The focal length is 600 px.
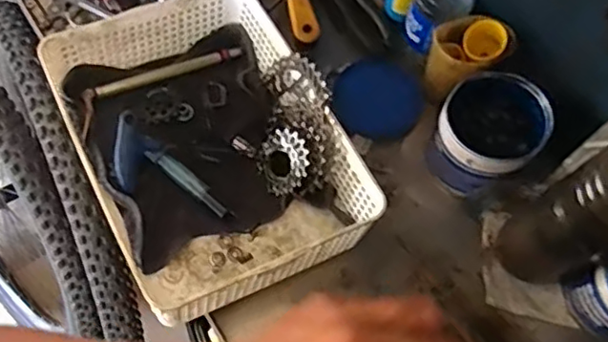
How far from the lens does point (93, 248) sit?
0.843 m

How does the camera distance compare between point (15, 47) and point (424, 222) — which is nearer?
point (424, 222)

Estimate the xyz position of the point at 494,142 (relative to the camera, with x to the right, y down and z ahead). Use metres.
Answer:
(0.203, -0.027, 0.680)

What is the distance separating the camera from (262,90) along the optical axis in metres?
0.688

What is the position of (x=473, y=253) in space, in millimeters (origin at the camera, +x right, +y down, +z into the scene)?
(184, 93, 672)

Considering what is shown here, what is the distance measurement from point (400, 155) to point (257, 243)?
0.661 feet

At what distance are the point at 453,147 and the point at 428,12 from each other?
0.543 ft

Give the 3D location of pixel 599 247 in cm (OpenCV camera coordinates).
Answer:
(24.6, 6.7, 52.7)

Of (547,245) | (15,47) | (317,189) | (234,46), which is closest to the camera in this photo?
(547,245)

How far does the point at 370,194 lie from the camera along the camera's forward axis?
59.6 centimetres

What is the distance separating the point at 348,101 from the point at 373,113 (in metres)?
0.032

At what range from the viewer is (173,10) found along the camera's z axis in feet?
2.214

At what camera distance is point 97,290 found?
863mm

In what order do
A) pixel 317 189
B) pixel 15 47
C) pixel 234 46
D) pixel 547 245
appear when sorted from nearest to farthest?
pixel 547 245, pixel 317 189, pixel 234 46, pixel 15 47

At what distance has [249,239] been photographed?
62.3 centimetres

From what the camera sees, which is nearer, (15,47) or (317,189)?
(317,189)

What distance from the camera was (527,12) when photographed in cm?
63.6

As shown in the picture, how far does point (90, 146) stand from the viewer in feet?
2.062

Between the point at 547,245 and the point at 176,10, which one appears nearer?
the point at 547,245

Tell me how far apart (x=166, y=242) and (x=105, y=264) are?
303 mm

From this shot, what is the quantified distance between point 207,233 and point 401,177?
23.0 centimetres

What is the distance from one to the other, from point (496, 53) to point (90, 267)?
0.609m

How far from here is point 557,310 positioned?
0.633 metres
